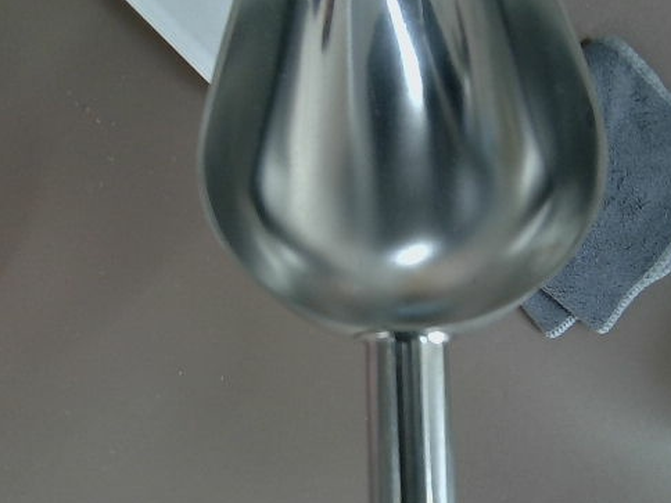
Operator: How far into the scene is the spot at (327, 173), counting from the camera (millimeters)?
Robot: 117 mm.
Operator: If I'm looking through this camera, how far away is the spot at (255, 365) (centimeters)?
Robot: 36.8 cm.
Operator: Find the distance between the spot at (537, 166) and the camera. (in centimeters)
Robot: 12.2 cm.
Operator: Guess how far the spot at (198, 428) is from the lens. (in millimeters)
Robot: 376 mm.
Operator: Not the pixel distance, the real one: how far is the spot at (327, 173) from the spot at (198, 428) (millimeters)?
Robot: 295 mm.
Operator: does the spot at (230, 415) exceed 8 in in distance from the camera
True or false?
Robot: True.
